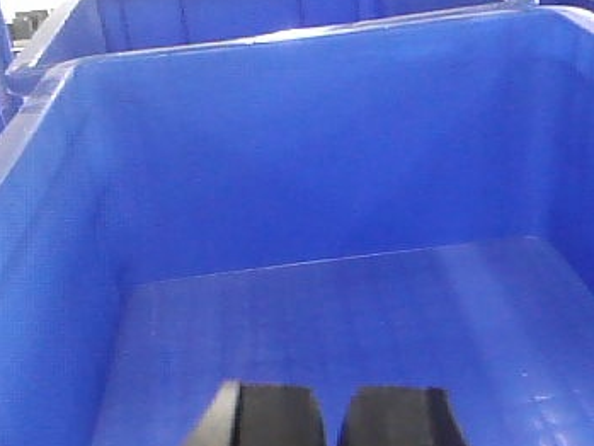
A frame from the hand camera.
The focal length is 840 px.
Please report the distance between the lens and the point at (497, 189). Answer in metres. 0.564 m
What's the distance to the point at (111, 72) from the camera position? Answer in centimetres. 52.3 cm
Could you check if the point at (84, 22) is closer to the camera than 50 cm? no
